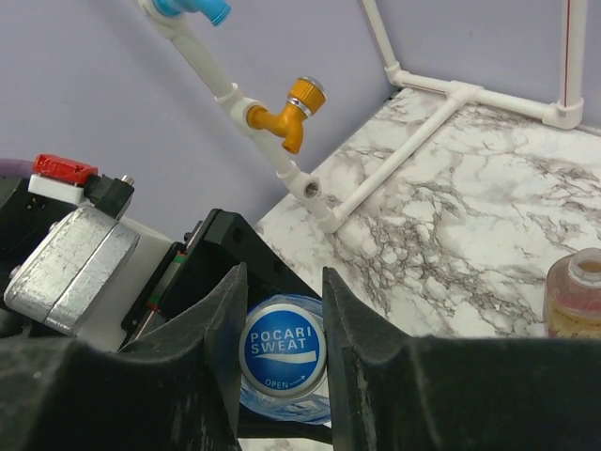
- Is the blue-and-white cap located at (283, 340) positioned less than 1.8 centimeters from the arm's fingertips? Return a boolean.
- false
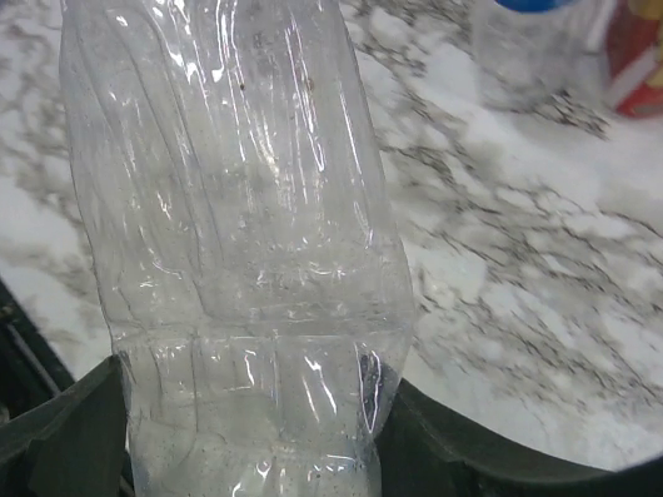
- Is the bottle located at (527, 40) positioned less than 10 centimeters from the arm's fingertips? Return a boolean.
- false
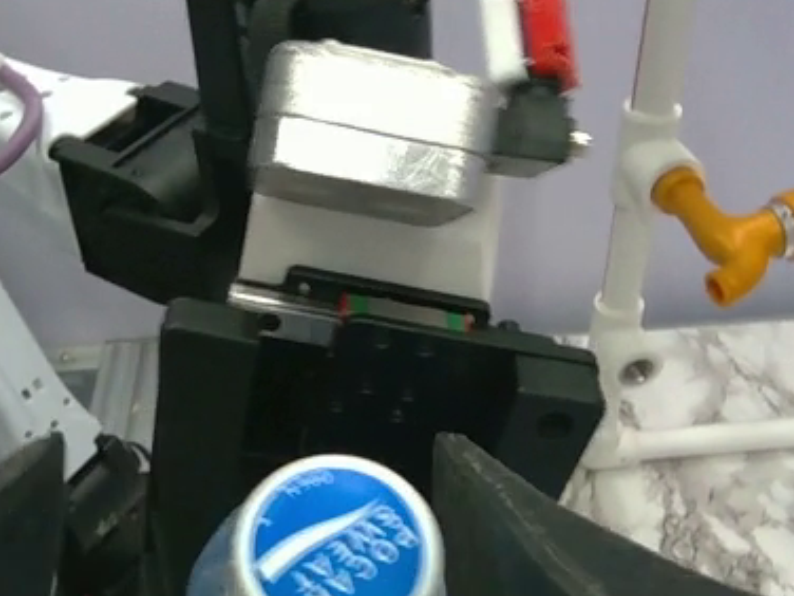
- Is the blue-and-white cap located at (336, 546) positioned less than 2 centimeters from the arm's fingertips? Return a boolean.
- false
